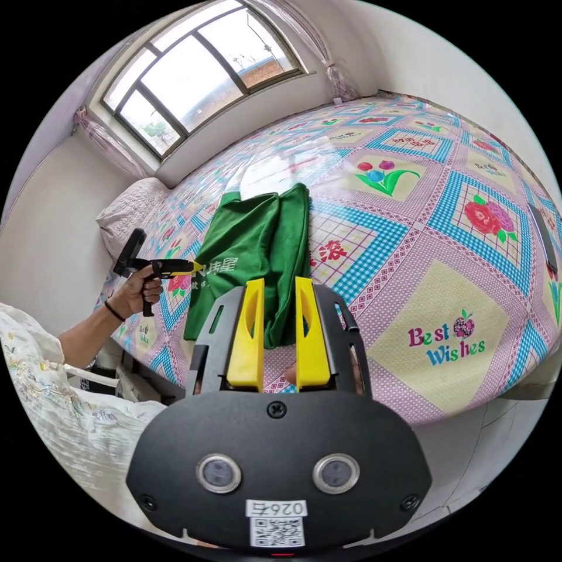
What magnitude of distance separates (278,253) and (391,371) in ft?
0.995

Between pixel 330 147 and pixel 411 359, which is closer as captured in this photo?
pixel 411 359

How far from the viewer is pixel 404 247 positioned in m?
0.252

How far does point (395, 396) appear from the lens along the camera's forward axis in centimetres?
17.6

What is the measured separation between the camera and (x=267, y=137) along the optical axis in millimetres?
1012

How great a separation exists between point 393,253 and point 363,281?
7.8 centimetres

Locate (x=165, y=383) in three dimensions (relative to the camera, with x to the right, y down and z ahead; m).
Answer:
(-1.406, 1.149, 1.510)

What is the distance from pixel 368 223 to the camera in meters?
0.308

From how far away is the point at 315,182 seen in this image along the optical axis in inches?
17.95

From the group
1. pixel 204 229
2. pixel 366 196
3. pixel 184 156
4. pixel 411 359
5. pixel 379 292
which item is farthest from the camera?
pixel 184 156

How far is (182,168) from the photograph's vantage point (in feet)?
5.678

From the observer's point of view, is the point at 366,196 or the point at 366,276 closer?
the point at 366,276

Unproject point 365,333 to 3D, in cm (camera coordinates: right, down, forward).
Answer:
(12.8, 7.2, 23.4)

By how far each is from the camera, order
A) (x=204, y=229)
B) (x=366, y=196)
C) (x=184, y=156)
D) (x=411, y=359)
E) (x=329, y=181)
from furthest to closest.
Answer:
(x=184, y=156)
(x=204, y=229)
(x=329, y=181)
(x=366, y=196)
(x=411, y=359)

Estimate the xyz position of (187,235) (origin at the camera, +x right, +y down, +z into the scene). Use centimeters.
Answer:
(-46.1, -25.1, 71.3)

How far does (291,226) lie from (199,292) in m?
0.305

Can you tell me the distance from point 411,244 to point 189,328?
1.799ft

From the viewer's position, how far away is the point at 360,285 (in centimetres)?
26.6

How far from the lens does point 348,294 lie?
27.0 centimetres

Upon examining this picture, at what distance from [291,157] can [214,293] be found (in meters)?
0.671

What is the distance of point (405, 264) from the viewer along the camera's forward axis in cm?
24.0

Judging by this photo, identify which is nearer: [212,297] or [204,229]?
[212,297]

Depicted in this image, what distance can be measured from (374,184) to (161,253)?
104.5 centimetres
